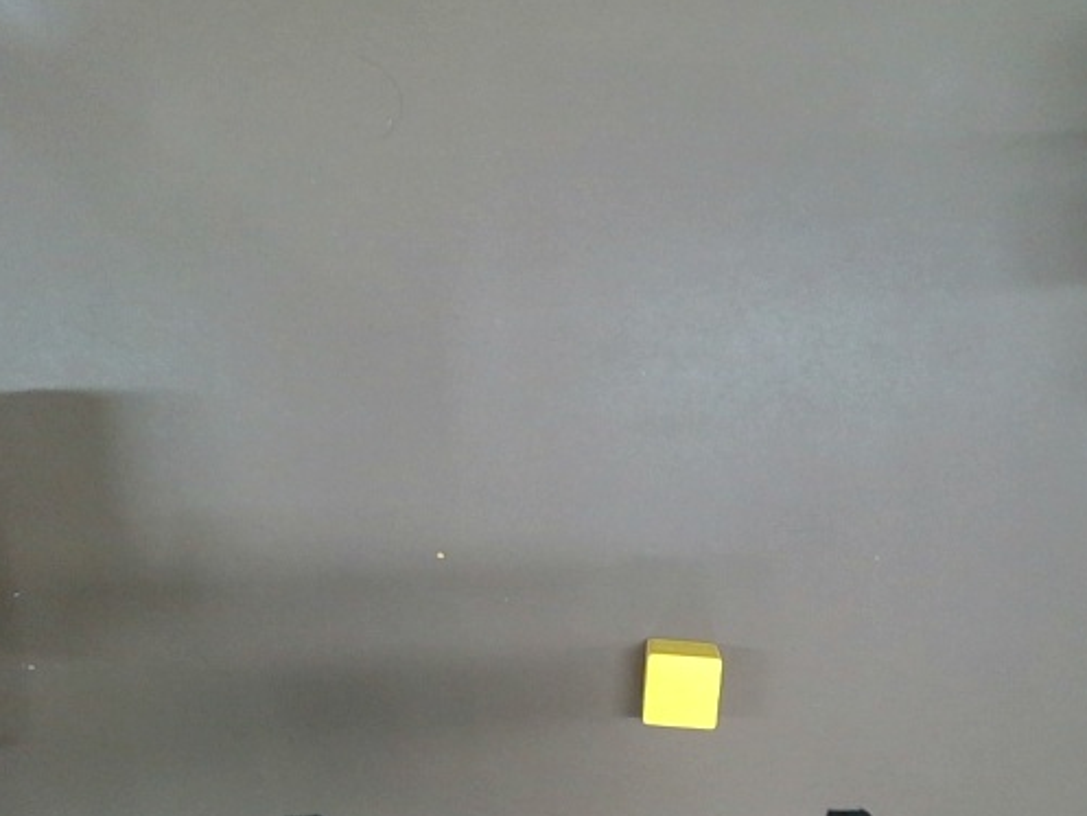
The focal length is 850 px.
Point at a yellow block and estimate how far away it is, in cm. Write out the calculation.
Pixel: (681, 683)
Edges: (641, 684), (722, 684)
Apparent size = 722 - 641 = 81 px
Actual size: about 5.3 cm
Distance = focal length * actual size / apparent size = 850 * 5.3 / 81 = 55.6 cm
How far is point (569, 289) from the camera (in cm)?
58.1
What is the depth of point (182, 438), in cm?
59.7
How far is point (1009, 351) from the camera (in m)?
0.58
